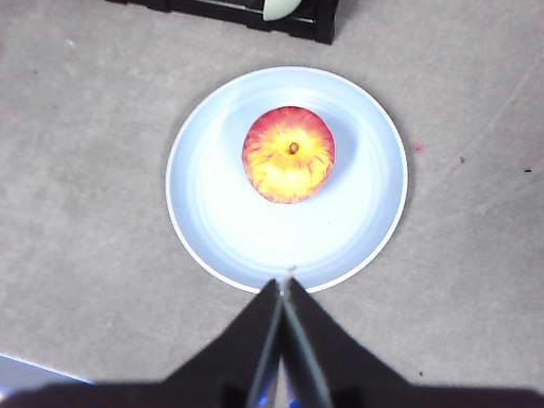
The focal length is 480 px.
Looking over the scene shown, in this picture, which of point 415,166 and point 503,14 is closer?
point 415,166

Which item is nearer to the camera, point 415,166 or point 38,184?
point 415,166

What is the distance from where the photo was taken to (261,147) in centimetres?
35.4

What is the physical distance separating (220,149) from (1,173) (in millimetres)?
205

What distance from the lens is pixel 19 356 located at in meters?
0.40

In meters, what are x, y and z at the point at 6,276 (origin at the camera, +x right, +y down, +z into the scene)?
(-0.229, 0.063, 0.423)

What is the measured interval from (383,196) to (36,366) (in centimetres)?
31.6

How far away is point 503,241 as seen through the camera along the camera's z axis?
38.1 cm

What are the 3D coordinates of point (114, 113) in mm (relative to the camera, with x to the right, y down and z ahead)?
(-148, -86, 455)

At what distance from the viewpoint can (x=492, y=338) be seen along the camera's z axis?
36.2 centimetres

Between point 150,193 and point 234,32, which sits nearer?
point 150,193

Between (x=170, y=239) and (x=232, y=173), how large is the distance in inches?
3.08

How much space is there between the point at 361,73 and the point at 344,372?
390 mm

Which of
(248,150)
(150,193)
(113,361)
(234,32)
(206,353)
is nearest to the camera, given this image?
(206,353)

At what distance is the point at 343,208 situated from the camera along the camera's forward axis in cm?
40.4

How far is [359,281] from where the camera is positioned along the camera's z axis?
387 mm

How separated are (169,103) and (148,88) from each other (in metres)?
0.03

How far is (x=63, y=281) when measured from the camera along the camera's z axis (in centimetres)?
41.6

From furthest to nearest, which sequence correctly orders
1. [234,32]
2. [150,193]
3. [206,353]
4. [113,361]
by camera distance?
[234,32], [150,193], [113,361], [206,353]

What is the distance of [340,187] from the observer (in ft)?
1.34

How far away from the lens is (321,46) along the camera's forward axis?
1.476 feet

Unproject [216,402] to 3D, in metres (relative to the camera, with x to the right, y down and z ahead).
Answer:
(-0.006, 0.023, 0.055)

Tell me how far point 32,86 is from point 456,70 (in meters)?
0.40
